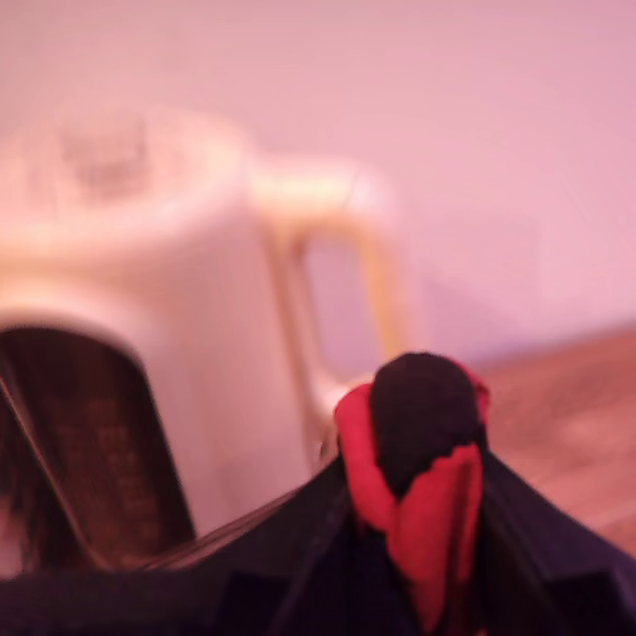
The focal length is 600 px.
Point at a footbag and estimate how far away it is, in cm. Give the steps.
Location: (415, 456)
Edges: (406, 593), (412, 353)
Span in pixels = √((412 − 406)² + (593 − 353)²) = 240 px
Real span ≈ 4.0 cm
Distance from the camera = focal length × real span ÷ span in pixels = 600 × 4.0 ÷ 240 = 10.0 cm
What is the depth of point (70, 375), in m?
0.267
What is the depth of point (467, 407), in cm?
10.1
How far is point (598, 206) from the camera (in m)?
0.502
